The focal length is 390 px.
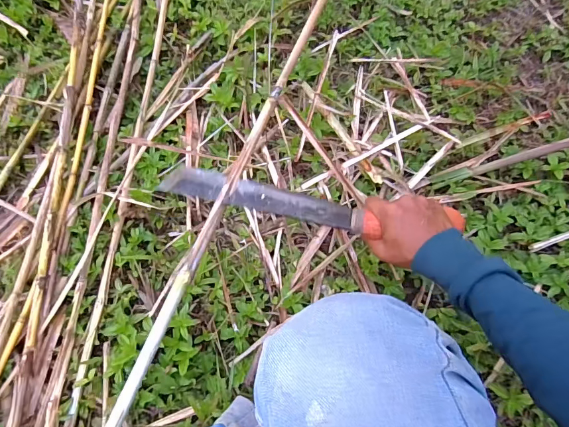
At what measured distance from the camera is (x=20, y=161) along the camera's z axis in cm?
75.6

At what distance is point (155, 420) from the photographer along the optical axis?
0.552m

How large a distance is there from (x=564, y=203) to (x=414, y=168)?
0.803ft

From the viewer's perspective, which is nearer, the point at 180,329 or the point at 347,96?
the point at 180,329

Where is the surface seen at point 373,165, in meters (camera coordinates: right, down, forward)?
(0.153, -0.083, 0.673)

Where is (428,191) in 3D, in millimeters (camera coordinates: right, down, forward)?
(247, -38, 674)

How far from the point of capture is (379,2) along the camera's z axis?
0.889 m

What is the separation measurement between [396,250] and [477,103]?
1.538ft

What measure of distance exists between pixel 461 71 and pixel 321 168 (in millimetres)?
363

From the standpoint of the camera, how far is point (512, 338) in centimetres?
37.3

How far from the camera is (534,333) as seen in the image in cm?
36.3

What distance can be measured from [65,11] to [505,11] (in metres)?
1.023

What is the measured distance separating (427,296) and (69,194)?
0.625 m

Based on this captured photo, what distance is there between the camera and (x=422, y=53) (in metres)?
0.817

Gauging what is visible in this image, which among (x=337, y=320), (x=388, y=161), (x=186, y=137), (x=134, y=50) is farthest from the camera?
(x=134, y=50)

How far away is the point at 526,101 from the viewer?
2.520 ft

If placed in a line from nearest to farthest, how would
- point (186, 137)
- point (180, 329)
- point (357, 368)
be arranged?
1. point (357, 368)
2. point (180, 329)
3. point (186, 137)

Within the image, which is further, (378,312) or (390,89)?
(390,89)

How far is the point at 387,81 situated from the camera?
77.3cm

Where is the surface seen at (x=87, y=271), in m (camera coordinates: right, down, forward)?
(-0.309, 0.090, 0.618)

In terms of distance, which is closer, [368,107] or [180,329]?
[180,329]

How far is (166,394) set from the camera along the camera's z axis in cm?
56.1

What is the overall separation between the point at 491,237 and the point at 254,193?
0.405 meters
